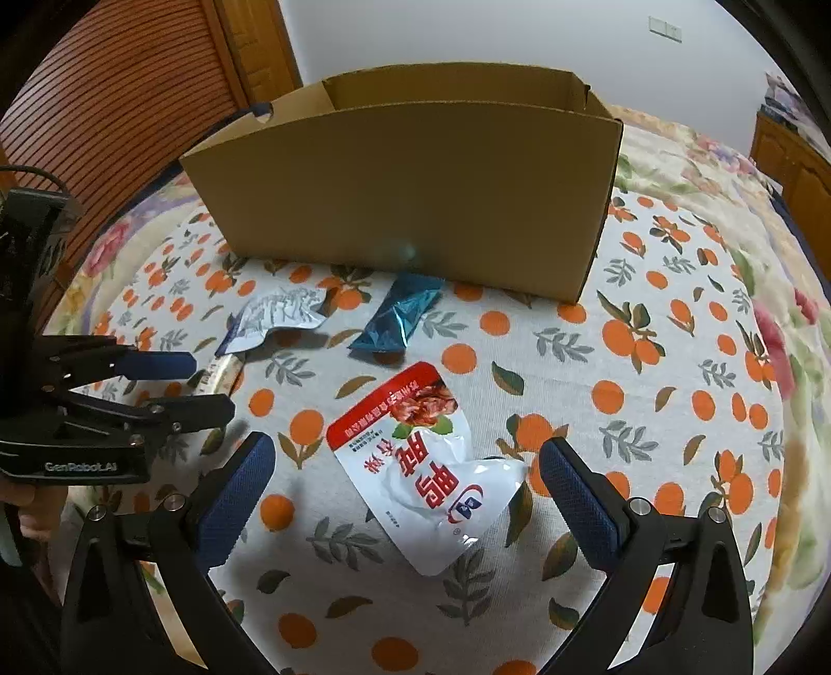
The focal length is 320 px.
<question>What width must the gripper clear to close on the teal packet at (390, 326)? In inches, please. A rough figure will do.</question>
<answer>I'd estimate 1 in.</answer>
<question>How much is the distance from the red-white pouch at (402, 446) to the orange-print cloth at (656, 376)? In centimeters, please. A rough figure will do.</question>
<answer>approx 16 cm</answer>
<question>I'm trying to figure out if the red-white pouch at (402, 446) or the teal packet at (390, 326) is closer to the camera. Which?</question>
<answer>The red-white pouch is in front.</answer>
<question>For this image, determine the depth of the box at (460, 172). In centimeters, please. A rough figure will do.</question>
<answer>Its depth is about 14 cm.</answer>
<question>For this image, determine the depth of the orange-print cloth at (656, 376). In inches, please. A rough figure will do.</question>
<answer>Maybe 6 in.</answer>
